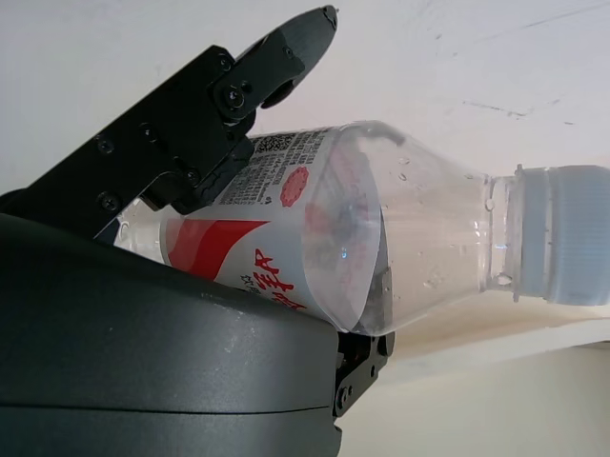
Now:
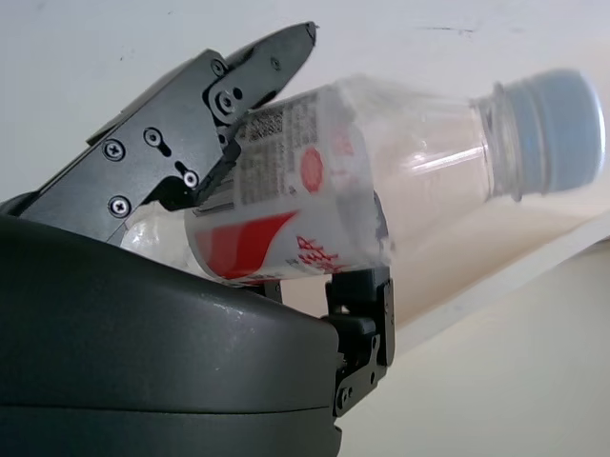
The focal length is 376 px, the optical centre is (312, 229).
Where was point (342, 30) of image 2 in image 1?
[388, 89]
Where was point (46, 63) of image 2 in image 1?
[86, 60]
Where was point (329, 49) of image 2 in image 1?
[370, 103]
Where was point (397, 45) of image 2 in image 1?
[441, 113]
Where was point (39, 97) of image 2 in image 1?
[72, 88]
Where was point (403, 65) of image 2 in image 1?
[442, 132]
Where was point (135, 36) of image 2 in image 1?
[180, 53]
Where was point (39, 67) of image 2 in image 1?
[79, 61]
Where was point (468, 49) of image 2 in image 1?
[513, 130]
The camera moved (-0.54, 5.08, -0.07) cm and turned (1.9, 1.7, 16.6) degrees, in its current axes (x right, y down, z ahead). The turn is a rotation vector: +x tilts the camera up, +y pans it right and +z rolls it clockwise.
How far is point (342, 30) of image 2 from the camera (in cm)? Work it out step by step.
Same point in image 1: (388, 89)
Lens distortion: small
Without the rotation = (388, 89) rotated by (-1.9, -1.7, -16.6) degrees = (335, 89)
Shift in y = 89 - 30 = 59 px
Pixels from centre = 89 - 229 = -140 px
Depth = (focal length * move down - pixels from centre * move ahead) / shift = (376 * 5.08 - (-140) * (-0.07)) / 59 = (1910.08 - 9.8) / 59 = 1900.28 / 59 = 32.2 cm
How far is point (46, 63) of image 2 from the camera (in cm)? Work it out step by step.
Same point in image 1: (86, 60)
Lens distortion: small
Without the rotation = (86, 60) rotated by (-1.9, -1.7, -16.6) degrees = (36, 145)
Shift in y = 145 - 63 = 82 px
Pixels from centre = 145 - 229 = -84 px
Depth = (focal length * move down - pixels from centre * move ahead) / shift = (376 * 5.08 - (-84) * (-0.07)) / 82 = (1910.08 - 5.88) / 82 = 1904.2 / 82 = 23.2 cm
